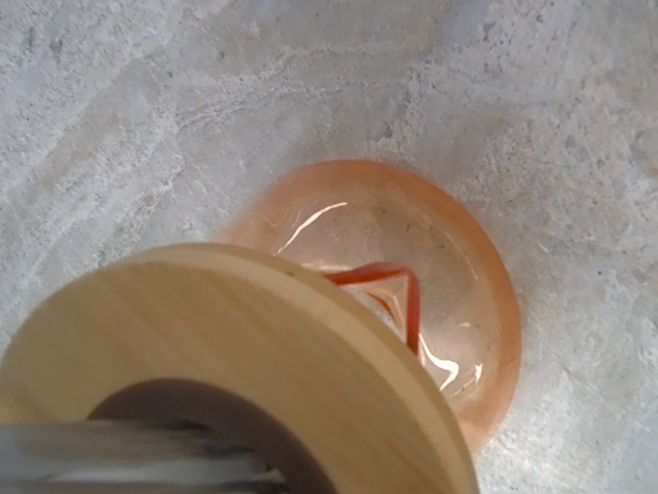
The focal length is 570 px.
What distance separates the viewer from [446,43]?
6.63 inches

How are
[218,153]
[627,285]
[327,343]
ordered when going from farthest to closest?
[218,153]
[627,285]
[327,343]

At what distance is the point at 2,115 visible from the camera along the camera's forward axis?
9.63 inches

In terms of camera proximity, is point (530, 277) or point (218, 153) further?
point (218, 153)

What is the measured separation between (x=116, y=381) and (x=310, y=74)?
11.4 cm

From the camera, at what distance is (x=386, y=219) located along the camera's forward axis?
0.613 feet

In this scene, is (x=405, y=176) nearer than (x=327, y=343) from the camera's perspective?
No

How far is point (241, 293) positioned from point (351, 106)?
0.10 meters

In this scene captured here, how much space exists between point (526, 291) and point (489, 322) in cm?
1.5

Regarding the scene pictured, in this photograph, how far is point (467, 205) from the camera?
17.7 cm

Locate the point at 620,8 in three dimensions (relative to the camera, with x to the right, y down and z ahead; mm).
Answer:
(81, -62, 146)

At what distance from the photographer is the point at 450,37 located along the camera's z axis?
0.551ft

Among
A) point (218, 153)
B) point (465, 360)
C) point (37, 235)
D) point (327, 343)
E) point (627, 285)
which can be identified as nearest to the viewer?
point (327, 343)

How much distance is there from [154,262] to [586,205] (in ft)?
0.40

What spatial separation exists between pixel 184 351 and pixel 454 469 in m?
0.05

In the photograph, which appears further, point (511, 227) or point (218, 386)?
point (511, 227)

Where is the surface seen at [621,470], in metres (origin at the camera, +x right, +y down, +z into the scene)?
(0.097, 0.070, 0.174)

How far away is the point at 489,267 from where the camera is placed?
0.564 ft

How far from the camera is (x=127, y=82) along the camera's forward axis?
0.22 meters

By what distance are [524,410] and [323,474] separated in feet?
0.36

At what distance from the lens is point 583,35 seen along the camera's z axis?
0.499 feet

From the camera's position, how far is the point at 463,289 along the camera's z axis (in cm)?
17.7

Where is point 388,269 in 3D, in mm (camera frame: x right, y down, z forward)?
(21, 7, 186)
